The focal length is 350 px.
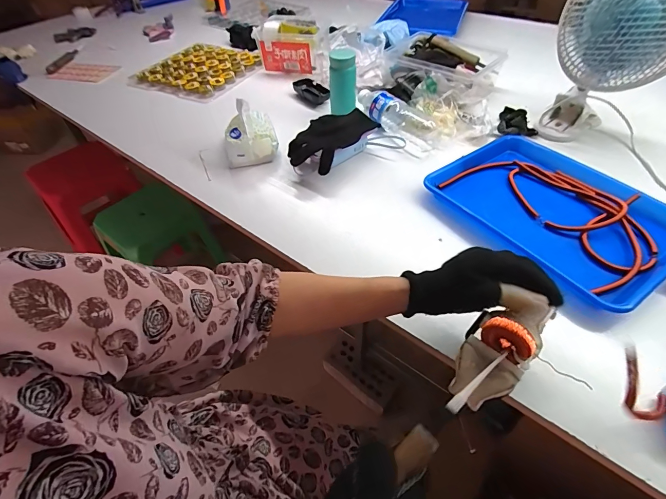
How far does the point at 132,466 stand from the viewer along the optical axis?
206 mm

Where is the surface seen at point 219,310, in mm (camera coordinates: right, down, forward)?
(-101, 54, 309)

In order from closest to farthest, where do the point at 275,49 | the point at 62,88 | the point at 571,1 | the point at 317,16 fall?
the point at 571,1 < the point at 275,49 < the point at 62,88 < the point at 317,16

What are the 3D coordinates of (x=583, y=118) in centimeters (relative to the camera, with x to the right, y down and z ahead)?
(50.2, -26.4, 73.1)

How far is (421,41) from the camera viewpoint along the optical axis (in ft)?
3.030

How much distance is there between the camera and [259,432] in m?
0.524

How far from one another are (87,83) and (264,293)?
3.466 feet

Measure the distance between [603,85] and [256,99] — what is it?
0.742 meters

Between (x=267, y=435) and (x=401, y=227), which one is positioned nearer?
(x=267, y=435)

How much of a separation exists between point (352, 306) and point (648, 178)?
0.639 metres

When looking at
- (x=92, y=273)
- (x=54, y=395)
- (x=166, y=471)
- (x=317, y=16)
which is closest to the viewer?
(x=54, y=395)

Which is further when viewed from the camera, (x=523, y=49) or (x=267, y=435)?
(x=523, y=49)

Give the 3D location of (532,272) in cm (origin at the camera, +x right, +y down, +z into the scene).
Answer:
(20.0, 2.3, 36.1)

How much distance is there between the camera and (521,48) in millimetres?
1208

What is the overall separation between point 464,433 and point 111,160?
137.3 centimetres

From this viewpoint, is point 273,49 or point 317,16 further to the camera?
point 317,16

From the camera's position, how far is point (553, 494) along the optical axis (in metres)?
0.750

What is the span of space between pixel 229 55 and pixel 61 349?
1084 millimetres

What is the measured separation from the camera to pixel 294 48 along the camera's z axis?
939mm

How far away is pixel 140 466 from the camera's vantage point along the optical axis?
0.212m

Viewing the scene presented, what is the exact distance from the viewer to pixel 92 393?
19.9cm

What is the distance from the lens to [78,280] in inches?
7.86

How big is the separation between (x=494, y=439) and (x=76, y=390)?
0.801m
